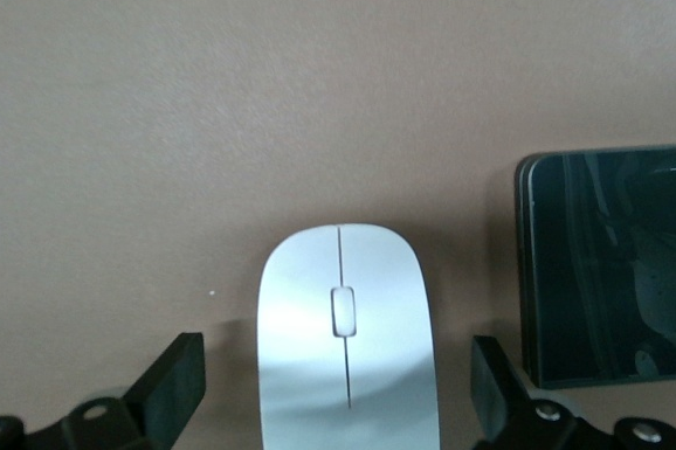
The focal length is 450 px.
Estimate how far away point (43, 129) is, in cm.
16.1
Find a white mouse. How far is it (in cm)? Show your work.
Location: (344, 324)
Edge pixels: (257, 342), (430, 335)
Size in the image = sqrt((430 - 257)^2 + (342 - 335)^2) = 173 px
Physical size: about 5.6 cm
Depth = focal length * physical size / size in the image = 450 * 5.6 / 173 = 14.6 cm
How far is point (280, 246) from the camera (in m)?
0.150
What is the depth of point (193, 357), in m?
0.142
